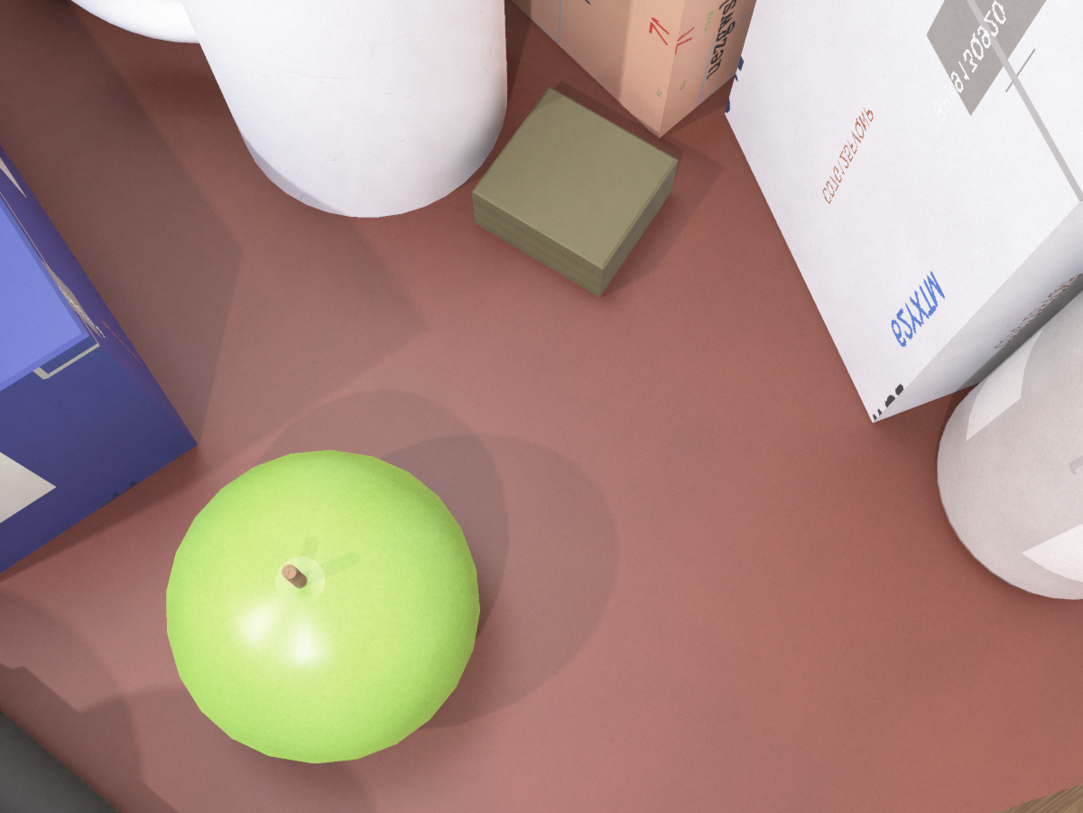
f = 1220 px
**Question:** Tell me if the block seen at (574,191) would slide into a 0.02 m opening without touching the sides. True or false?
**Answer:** false

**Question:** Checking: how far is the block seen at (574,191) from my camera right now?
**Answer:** Close to 0.277 m.

